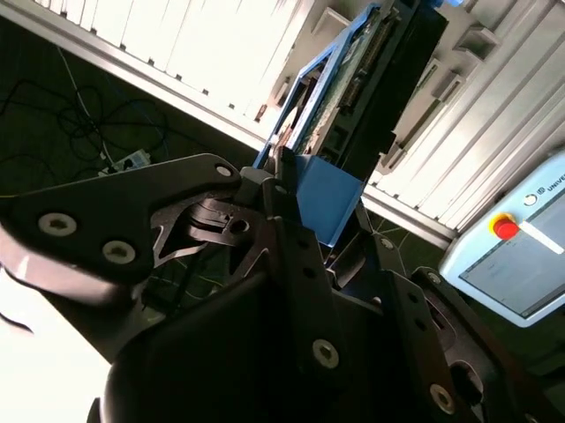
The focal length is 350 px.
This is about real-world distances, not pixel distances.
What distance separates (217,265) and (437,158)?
51.23 inches

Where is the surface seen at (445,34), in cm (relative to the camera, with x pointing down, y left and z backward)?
(-21.3, -19.9, -41.9)

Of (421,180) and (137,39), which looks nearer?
(137,39)

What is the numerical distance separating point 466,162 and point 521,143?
0.075 m

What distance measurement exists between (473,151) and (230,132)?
349 mm

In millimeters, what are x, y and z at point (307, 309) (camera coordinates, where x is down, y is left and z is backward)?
(21, -6, -74)

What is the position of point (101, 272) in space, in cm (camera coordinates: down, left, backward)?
(1.2, 3.4, -6.5)

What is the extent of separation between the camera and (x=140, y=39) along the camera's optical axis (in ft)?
1.472

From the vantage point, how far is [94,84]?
4.231 feet

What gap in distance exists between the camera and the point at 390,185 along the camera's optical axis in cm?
53.0

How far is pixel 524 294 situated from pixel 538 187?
20.4 cm

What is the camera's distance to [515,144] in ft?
1.599

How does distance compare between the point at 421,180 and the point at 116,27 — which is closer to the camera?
the point at 116,27

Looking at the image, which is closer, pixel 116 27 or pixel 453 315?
pixel 453 315

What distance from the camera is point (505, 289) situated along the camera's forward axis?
0.570 m

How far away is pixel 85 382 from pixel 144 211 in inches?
1.45

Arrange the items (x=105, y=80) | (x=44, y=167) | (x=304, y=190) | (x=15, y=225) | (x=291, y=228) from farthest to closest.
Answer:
(x=44, y=167)
(x=105, y=80)
(x=304, y=190)
(x=291, y=228)
(x=15, y=225)

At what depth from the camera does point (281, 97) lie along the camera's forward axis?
465 mm

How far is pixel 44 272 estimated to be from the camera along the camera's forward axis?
0.064 metres

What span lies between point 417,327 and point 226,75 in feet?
1.463

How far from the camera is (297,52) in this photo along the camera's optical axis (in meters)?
0.443

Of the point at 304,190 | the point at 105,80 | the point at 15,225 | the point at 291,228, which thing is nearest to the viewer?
the point at 15,225

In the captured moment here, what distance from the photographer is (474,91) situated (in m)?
0.457
